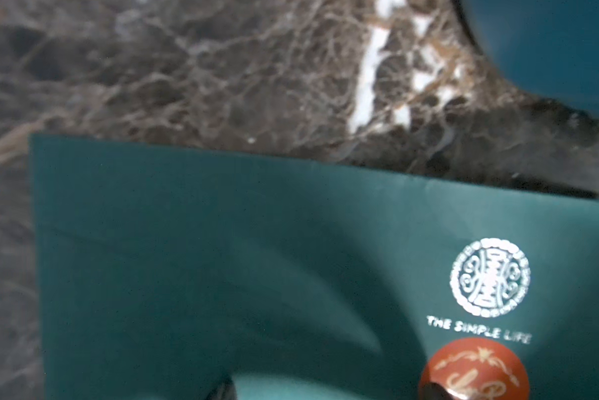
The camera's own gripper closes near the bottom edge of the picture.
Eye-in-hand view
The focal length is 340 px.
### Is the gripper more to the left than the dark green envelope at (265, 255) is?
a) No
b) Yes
a

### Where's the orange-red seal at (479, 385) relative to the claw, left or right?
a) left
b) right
b

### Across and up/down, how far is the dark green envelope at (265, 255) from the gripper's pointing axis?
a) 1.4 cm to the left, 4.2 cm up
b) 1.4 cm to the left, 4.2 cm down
a

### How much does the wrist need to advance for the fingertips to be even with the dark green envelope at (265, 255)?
0.6 cm

